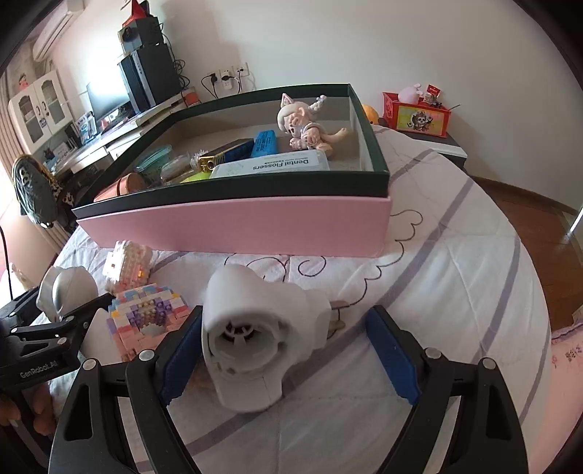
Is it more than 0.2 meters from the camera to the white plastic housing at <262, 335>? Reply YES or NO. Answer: NO
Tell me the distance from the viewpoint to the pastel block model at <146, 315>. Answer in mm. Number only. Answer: 98
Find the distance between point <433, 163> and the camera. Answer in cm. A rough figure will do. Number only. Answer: 18
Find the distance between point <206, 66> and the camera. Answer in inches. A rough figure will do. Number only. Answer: 36
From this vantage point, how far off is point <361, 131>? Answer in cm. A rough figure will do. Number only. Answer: 16
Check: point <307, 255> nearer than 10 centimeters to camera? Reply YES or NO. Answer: NO
